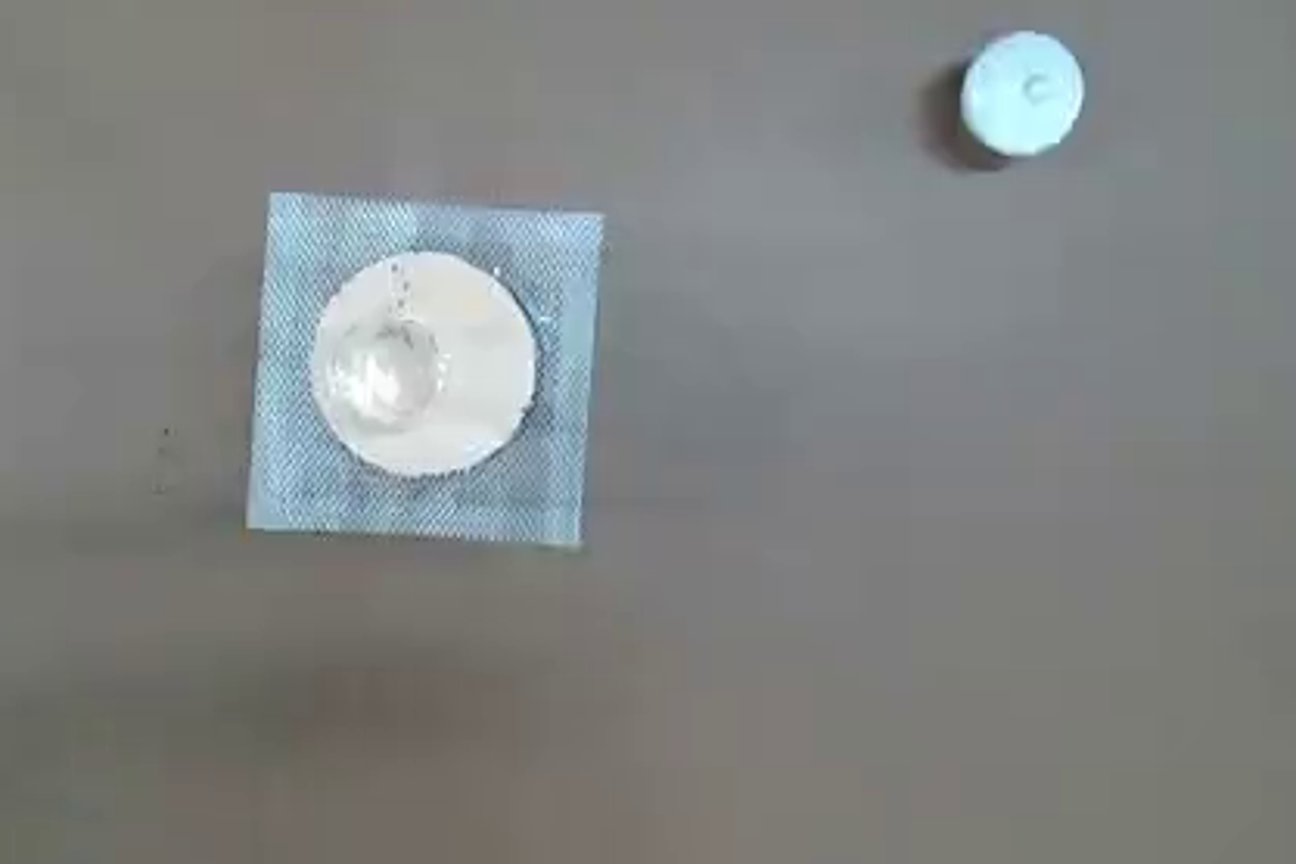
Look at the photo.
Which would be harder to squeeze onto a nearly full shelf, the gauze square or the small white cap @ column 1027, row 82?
The gauze square.

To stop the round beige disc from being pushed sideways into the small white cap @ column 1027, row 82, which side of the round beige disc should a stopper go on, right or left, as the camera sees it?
Right.

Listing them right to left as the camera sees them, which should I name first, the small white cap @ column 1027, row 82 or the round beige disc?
The small white cap.

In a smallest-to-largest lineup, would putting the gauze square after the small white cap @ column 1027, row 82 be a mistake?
No.

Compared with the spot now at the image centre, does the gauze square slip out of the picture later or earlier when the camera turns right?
Earlier.

